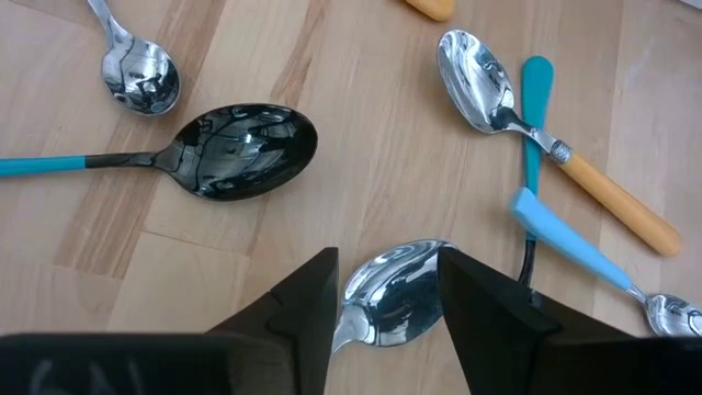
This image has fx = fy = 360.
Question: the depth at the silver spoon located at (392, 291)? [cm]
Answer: 15.5 centimetres.

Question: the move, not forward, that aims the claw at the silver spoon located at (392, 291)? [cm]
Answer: Right 0.6 centimetres, down 3.6 centimetres.

